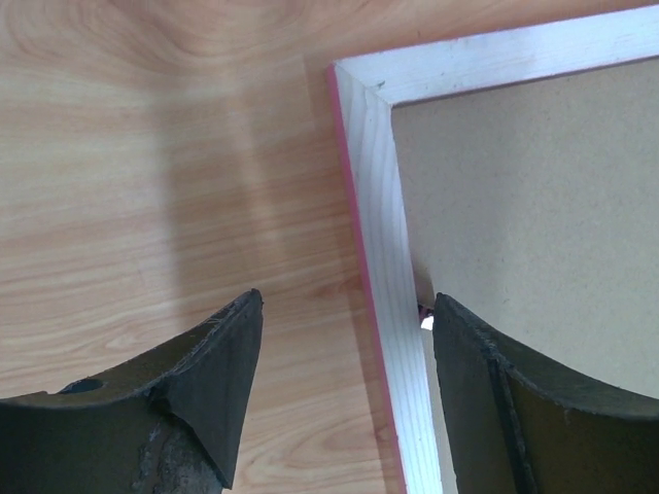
[request] From this vantage point, how far off is the spot at pixel (x=596, y=205) in centimetres? Number only.
[reply] 15.7
[request] Between the spot at pixel (x=421, y=89) and the spot at pixel (x=115, y=286), how much farther out is the latter in centimetres? Number only.
[reply] 2.2
[request] How far away from the viewer does the spot at pixel (x=14, y=137) sit in centimetres? Number only.
[reply] 13.2
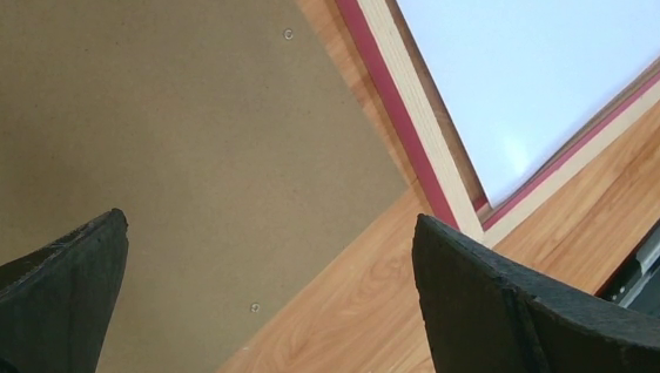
[request] From this vantage point, how far off is the spot at pixel (x=189, y=163) in centimetres? Number only.
[reply] 23.9
[request] Between the spot at pixel (x=350, y=2) and the spot at pixel (x=550, y=2), how much farther out is the latter in centimetres? Number only.
[reply] 8.0
[request] How far away from the viewer does the spot at pixel (x=116, y=346) sit in centimetres? Number only.
[reply] 24.2
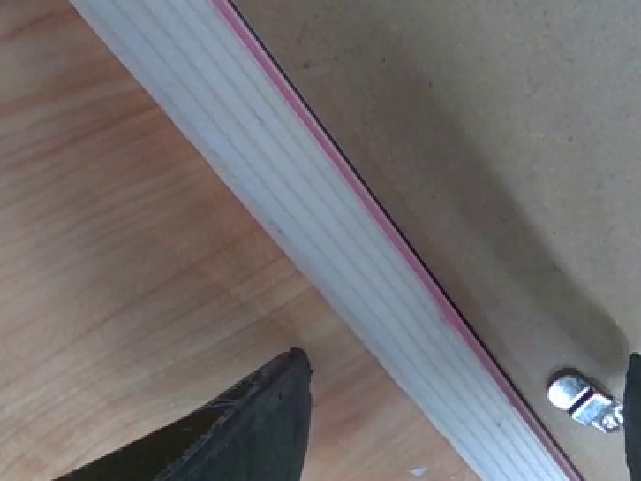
[request] From this vantage point, how far off is the spot at pixel (x=433, y=122) in centimetres? Number only.
[reply] 12.8
[request] How far away from the viewer does the spot at pixel (x=119, y=68) sit in centimetres? Number only.
[reply] 12.5
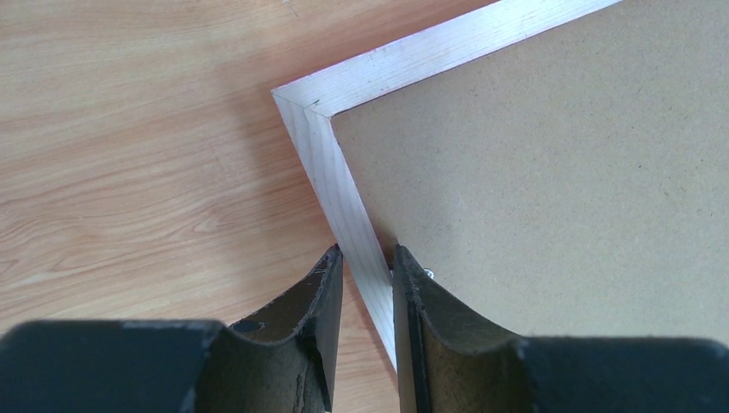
[request] From this vantage point, how far off is the spot at pixel (x=480, y=52) in centimetres? Number only.
[reply] 13.5
[request] How far away from the viewer does the spot at pixel (x=204, y=138) sit in centimetres? Number only.
[reply] 13.4
